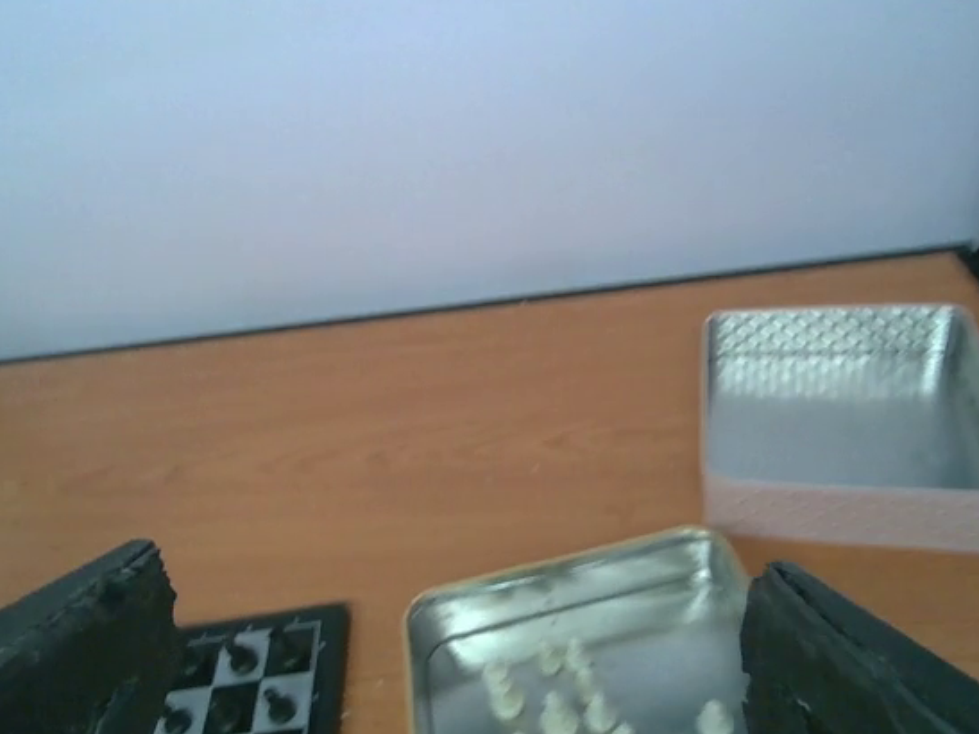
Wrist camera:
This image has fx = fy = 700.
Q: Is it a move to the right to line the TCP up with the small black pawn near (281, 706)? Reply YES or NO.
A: NO.
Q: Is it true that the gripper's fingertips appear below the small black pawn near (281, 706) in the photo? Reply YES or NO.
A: NO.
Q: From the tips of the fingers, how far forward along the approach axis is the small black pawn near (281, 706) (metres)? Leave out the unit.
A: 0.187
